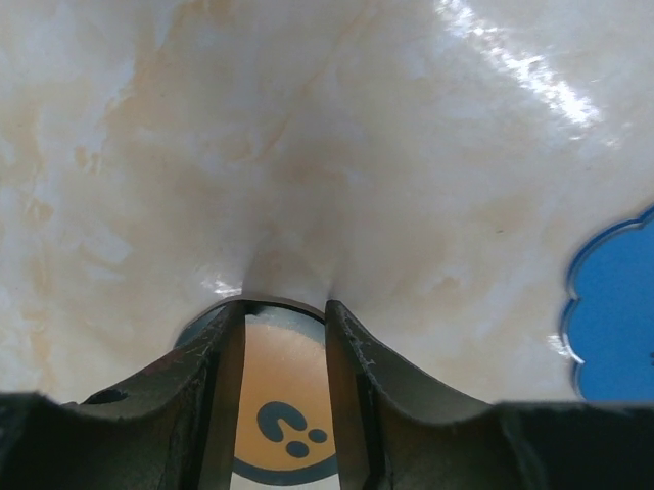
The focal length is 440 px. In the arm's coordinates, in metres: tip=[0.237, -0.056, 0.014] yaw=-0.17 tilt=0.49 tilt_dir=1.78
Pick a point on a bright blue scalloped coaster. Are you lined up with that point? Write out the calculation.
Bright blue scalloped coaster: at (647, 315)
Spot straight below the gripper: (286, 304)
Offset right in the image ≈ 0.112 m
Offset up in the image ≈ 0.007 m (as if seen from straight overhead; perspective puts the point's pixel below the landing spot)
Image right, in the arm's axes = (cos(yaw), sin(yaw)) = (cos(-0.17), sin(-0.17)) = (0.986, -0.169)
Image up, in the arm's axes = (-sin(yaw), cos(yaw)) = (0.169, 0.986)
Move = offset right · image right + offset up · image up = 0.112 · (0.986, -0.169) + 0.007 · (0.169, 0.986) = (0.112, -0.012) m
Goal = tip + move = (0.237, -0.056) + (0.112, -0.012) = (0.349, -0.068) m
Length of the move = √(0.112² + (-0.012)²) = 0.113 m
Lined up (within 0.02 m)? 0.113 ≥ 0.02, so no
